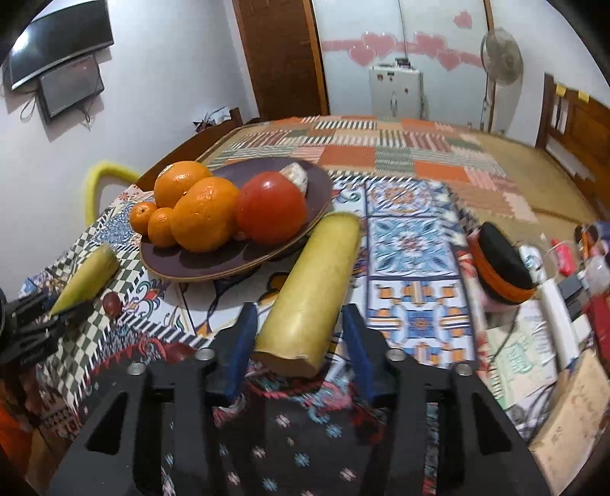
The distance from the camera to the spot at pixel (206, 95) comes out to 169.0 cm.
By my estimate, the spot at pixel (173, 319) is 15.5 cm from the camera.
The additional distance from the camera to the spot at pixel (474, 105), beyond the spot at pixel (219, 321), is 110.3 cm.
In this image, the depth of the spot at pixel (475, 265) is roughly 29.4 cm.
Comparing how far the spot at pixel (319, 420) and the spot at pixel (413, 148) are from the camera, the nearer is the spot at pixel (319, 420).
The estimated distance from the spot at pixel (173, 319) to the spot at pixel (219, 321) is 4.1 cm.
